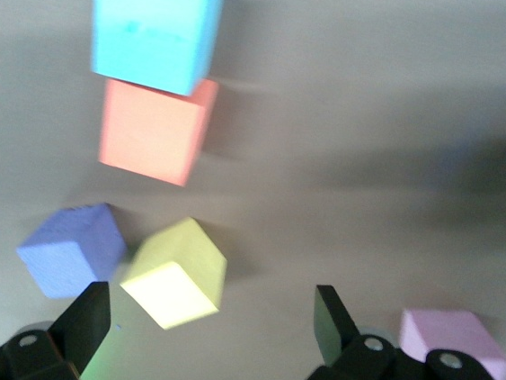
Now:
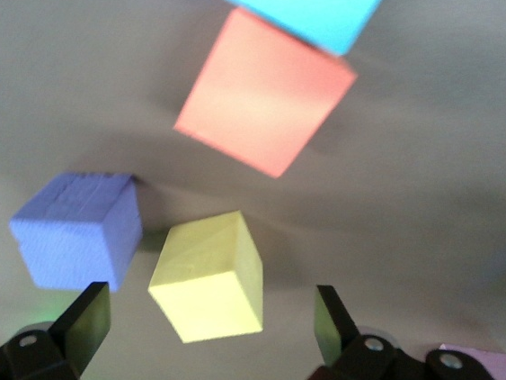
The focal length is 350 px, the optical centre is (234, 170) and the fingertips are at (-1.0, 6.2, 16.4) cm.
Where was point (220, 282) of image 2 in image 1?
[169, 273]
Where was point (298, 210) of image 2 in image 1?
[236, 208]
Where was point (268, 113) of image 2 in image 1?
[156, 142]
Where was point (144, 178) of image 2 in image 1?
[115, 205]
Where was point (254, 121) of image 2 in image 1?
[149, 149]
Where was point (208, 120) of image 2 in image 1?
[120, 154]
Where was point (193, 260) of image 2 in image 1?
[152, 260]
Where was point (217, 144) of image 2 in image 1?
[132, 169]
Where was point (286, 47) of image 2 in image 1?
[151, 97]
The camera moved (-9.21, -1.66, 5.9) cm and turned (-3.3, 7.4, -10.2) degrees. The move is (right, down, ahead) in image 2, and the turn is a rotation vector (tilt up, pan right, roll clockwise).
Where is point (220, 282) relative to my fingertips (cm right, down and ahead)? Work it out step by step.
In image 1: (169, 273)
Lens distortion: small
Without the rotation = (169, 273) rotated by (3.3, -7.4, 10.2) degrees = (106, 237)
Disparity in x = 106 − 220 = -114 px
Pixels from centre = 106 − 234 = -128 px
Depth = (focal length × move right − pixels from centre × move ahead) ÷ disparity = (350 × (-9.21) − (-128) × 5.9) ÷ (-114) = (-3223.5 − (-755.2)) ÷ (-114) = -2468.3 ÷ (-114) = 21.7 cm
Right of the camera = (x − centre x) × depth ÷ focal length = (220 − 234) × 21.7 ÷ 350 = -0.9 cm
Down from the camera = (y − centre y) × depth ÷ focal length = (282 − 170) × 21.7 ÷ 350 = 6.9 cm
Offset = (right, down, depth) − fingertips = (-0.9, 6.9, 21.7) − (-1.0, 6.2, 16.4) = (0.1, 0.7, 5.3) cm
If I closed now, would that point be between the fingertips? no
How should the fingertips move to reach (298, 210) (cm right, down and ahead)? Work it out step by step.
In image 1: (236, 208)
Lens distortion: small
Without the rotation = (236, 208) rotated by (3.3, -7.4, 10.2) degrees = (186, 184)
Disparity in x = 186 − 298 = -112 px
Pixels from centre = 186 − 234 = -48 px
Depth = (focal length × move right − pixels from centre × move ahead) ÷ disparity = (350 × (-9.21) − (-48) × 5.9) ÷ (-112) = (-3223.5 − (-283.2)) ÷ (-112) = -2940.3 ÷ (-112) = 26.3 cm
Right of the camera = (x − centre x) × depth ÷ focal length = (298 − 234) × 26.3 ÷ 350 = 4.8 cm
Down from the camera = (y − centre y) × depth ÷ focal length = (210 − 170) × 26.3 ÷ 350 = 3.0 cm
Offset = (right, down, depth) − fingertips = (4.8, 3.0, 26.3) − (-1.0, 6.2, 16.4) = (5.8, -3.2, 9.9) cm
If I closed now, would that point be between the fingertips? no
